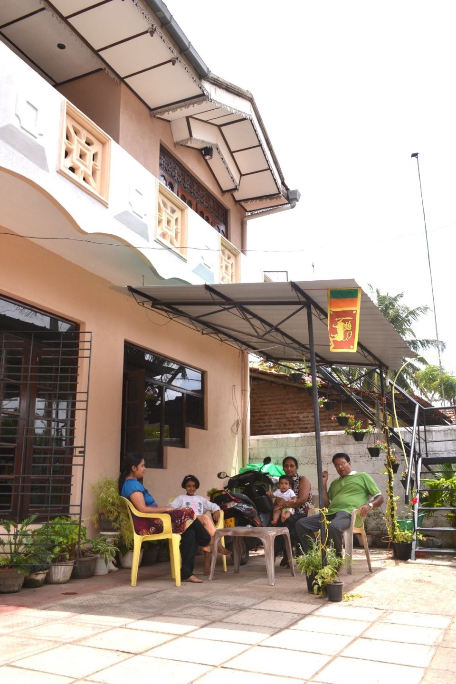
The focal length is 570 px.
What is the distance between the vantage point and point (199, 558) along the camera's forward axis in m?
7.80

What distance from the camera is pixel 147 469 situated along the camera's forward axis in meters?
7.98

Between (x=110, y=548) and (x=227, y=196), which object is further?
(x=227, y=196)

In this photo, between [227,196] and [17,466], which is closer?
[17,466]

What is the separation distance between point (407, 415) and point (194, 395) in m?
4.88

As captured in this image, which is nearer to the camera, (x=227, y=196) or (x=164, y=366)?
(x=164, y=366)

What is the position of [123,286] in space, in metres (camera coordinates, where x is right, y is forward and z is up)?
(-1.34, 7.31, 0.71)

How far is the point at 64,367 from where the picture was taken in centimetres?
676

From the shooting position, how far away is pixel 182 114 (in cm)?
861

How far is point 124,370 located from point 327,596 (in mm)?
4344

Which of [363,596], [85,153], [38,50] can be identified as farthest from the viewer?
[38,50]

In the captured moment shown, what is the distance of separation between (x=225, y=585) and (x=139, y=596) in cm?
98

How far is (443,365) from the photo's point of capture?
28851 mm

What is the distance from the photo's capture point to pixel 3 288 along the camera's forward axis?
231 inches

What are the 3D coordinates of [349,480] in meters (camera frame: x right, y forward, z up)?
(1.35, 6.37, -1.54)

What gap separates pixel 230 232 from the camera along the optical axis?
439 inches

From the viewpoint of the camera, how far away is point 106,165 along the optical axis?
20.3 ft

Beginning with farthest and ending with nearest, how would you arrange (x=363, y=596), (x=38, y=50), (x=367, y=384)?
(x=367, y=384) > (x=38, y=50) > (x=363, y=596)

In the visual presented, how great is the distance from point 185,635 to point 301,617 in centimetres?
102

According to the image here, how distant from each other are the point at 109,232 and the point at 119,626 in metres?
3.71

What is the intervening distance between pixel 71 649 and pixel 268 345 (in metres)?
7.22

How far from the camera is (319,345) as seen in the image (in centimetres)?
882

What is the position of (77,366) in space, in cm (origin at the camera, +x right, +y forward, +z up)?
(-167, 632, -27)
